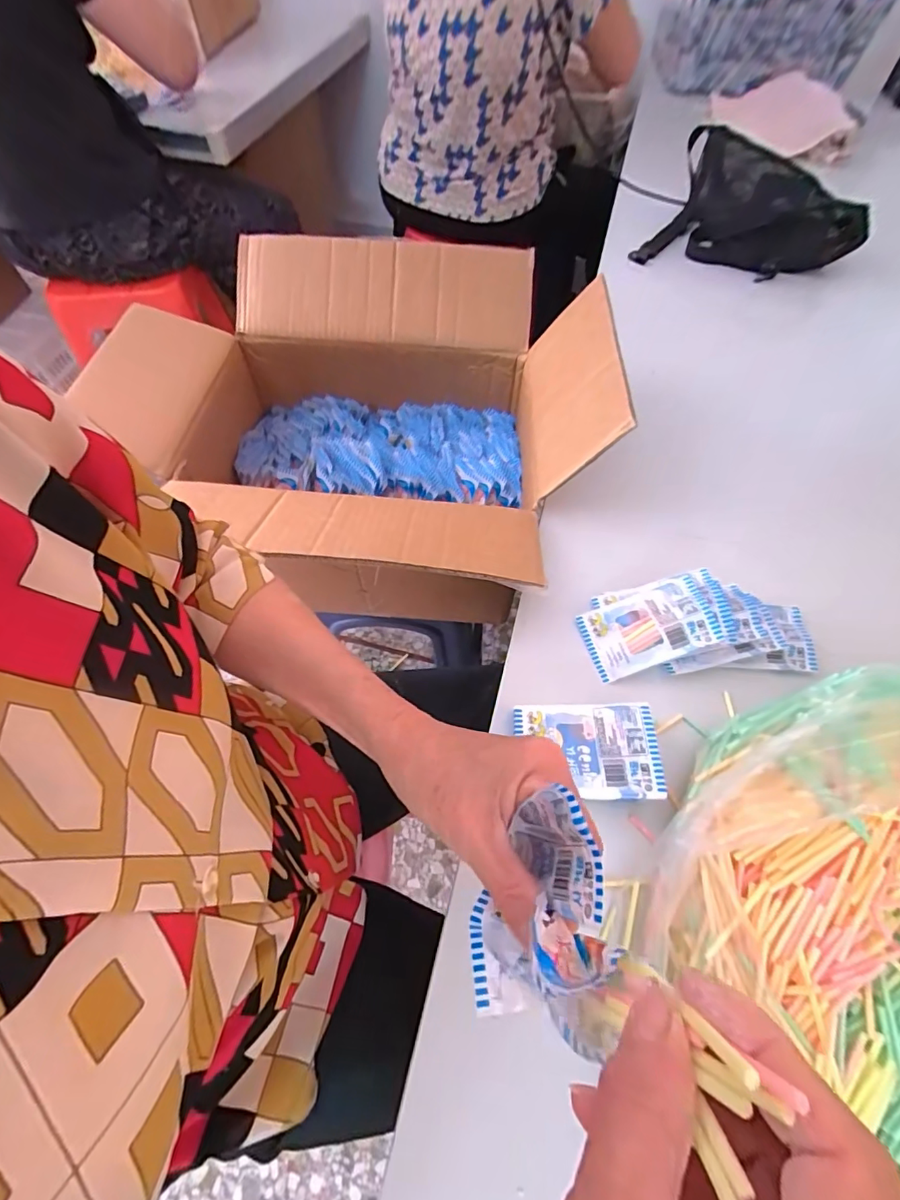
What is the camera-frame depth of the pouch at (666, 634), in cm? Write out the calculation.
Edges: (585, 648), (726, 600)
True span across the view ≈ 12.9 cm
Apparent span = √((726 − 585)² + (648 − 600)²) = 149 px
Focal length ≈ 490 px
Depth = focal length × true span ÷ apparent span = 490 × 12.9 ÷ 149 = 42.4 cm
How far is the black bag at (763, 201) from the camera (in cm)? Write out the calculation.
Edges: (686, 144), (868, 238)
True span across the view ≈ 30.7 cm
Apparent span = √((868 − 686)² + (238 − 144)²) = 205 px
Depth = focal length × true span ÷ apparent span = 490 × 30.7 ÷ 205 = 73.4 cm
